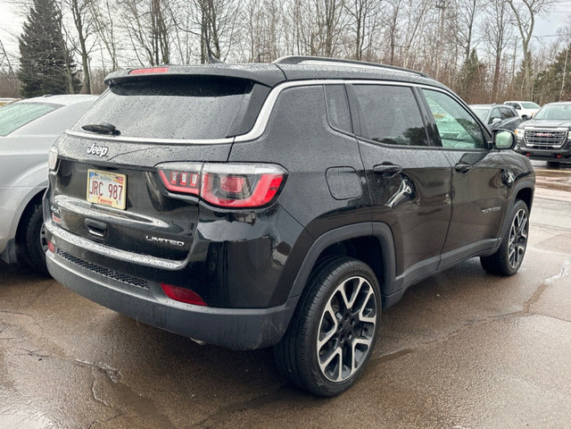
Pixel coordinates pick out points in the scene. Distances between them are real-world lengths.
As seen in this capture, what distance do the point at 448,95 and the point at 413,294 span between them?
5.64ft

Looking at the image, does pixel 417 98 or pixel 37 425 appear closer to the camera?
pixel 37 425

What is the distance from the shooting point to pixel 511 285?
15.1 ft

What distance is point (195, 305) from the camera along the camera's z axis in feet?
7.63

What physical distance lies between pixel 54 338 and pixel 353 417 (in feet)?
6.86

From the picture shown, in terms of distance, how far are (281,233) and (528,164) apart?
3.53m

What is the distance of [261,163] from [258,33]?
97.0 feet

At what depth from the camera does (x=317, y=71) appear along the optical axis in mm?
2732

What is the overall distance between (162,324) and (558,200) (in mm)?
8759

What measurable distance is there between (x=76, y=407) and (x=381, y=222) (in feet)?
6.41

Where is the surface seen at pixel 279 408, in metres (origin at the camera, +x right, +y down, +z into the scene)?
(-0.03, 1.05, 2.65)

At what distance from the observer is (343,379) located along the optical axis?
2.78 meters

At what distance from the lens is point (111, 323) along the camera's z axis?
3.57 meters

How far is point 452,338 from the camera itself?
3521 millimetres

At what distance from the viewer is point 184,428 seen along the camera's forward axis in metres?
2.46

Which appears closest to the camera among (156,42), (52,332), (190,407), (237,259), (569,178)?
(237,259)

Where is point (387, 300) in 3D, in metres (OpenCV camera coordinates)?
(0.65, 0.55, 3.13)

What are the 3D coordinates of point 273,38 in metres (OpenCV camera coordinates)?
(-0.74, -10.76, 30.17)

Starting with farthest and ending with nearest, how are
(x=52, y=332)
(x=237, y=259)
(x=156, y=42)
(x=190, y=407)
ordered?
1. (x=156, y=42)
2. (x=52, y=332)
3. (x=190, y=407)
4. (x=237, y=259)

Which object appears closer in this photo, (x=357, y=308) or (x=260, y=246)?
(x=260, y=246)

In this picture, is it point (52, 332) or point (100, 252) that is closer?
point (100, 252)

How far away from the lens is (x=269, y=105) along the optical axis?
242 cm

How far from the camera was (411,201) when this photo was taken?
3.14m
